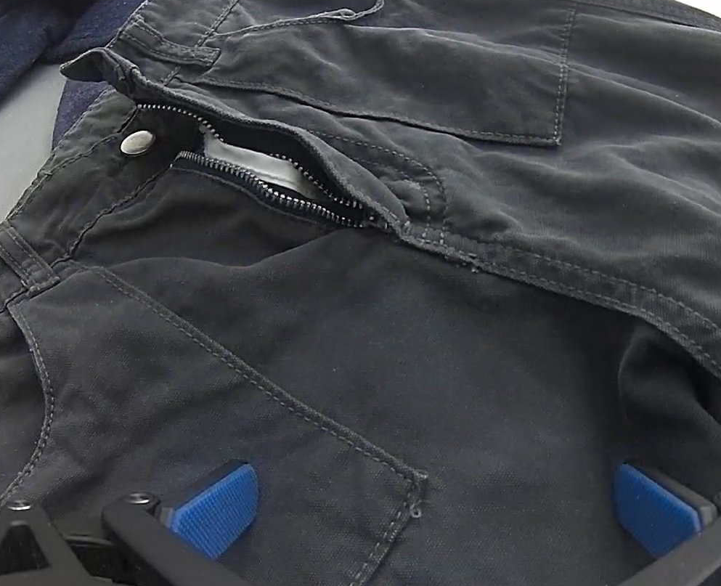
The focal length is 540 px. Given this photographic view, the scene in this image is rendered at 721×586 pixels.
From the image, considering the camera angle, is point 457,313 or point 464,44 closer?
point 457,313

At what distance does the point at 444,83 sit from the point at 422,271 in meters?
0.093

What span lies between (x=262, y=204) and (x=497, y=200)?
78 mm

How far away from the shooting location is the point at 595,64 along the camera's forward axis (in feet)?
0.712

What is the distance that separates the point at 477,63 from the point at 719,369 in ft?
0.506

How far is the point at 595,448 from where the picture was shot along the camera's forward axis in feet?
0.435

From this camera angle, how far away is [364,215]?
184mm

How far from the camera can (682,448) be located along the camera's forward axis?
11.7 cm

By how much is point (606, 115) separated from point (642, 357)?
109mm

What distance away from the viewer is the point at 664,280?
13.0cm

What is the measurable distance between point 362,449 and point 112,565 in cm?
7.4

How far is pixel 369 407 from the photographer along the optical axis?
0.482 feet

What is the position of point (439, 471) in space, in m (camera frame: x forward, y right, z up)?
(0.134, 0.020, -0.046)

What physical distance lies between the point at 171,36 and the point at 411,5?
11.8cm

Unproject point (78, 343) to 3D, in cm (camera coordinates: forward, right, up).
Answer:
(16.2, -9.3, -1.4)

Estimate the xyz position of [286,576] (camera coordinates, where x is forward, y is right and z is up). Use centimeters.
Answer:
(12.7, -2.1, -7.2)

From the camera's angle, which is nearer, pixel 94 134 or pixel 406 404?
pixel 406 404

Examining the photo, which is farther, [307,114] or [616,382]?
[307,114]

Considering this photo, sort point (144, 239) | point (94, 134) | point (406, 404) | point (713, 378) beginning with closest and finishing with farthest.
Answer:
point (713, 378) < point (406, 404) < point (144, 239) < point (94, 134)

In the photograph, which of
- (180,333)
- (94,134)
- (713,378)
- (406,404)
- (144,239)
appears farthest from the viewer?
(94,134)

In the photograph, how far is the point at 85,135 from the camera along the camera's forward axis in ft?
0.762

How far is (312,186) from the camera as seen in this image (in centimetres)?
18.7

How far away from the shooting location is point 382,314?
0.160 m
